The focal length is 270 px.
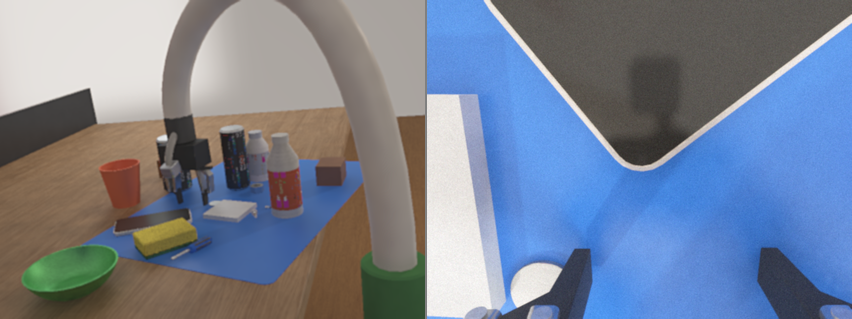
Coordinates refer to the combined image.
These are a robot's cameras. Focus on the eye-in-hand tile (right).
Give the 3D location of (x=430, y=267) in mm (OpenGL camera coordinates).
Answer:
(-70, -36, -90)

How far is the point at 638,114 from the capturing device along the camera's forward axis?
7.4 cm

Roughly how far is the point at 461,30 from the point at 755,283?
0.124m

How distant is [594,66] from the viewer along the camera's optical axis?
0.236 ft

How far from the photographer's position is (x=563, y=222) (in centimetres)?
9.3

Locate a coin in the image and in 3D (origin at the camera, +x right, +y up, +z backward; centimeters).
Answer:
(534, 280), at (-3.8, -4.3, -9.7)

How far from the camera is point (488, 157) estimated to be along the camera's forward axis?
0.089 metres

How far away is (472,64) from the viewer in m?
0.082

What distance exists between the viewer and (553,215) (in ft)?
0.304

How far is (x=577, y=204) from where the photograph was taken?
9.1cm

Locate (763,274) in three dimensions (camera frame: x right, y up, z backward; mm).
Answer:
(41, -38, -89)

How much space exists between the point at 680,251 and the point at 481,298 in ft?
0.228

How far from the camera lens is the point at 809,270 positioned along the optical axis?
0.093m

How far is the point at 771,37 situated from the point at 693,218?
0.187ft

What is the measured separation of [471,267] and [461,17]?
0.077 meters
